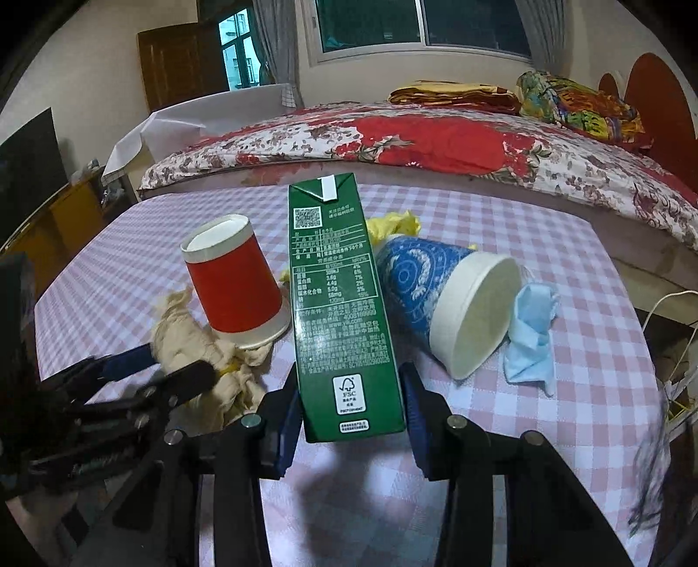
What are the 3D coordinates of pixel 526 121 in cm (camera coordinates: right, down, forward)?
(53.5, -54.9, 55.0)

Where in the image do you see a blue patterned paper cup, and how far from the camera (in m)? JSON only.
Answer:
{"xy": [444, 297], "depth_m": 0.118}

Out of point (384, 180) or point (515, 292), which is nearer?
point (515, 292)

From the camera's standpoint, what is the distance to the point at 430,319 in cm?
12.6

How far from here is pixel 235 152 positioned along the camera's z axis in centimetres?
47.4

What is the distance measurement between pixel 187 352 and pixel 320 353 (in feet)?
0.35

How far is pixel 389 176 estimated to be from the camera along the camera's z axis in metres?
0.39

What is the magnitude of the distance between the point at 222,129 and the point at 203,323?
1.26m

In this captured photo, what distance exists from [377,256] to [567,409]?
15.7cm

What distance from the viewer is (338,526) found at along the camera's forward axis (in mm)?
97

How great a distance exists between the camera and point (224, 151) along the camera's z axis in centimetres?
49.7

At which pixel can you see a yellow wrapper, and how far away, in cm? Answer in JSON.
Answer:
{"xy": [392, 222], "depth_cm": 19.0}

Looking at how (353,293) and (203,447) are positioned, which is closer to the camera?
(203,447)

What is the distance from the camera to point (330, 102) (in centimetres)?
166.6

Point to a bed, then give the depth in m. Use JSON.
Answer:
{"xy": [436, 144], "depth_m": 0.350}

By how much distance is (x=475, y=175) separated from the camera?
0.34 m

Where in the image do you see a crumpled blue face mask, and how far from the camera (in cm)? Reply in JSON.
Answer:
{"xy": [529, 331], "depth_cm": 12.4}

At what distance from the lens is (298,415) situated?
0.09 m

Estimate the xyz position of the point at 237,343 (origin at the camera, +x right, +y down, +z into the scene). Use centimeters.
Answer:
(-8.1, 3.0, 17.7)

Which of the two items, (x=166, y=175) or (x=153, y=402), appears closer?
(x=153, y=402)

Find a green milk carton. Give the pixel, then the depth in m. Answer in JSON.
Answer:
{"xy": [340, 305], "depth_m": 0.108}

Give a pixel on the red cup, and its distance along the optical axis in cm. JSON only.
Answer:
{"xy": [235, 284], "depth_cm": 16.0}

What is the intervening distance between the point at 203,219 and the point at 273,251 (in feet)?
0.74
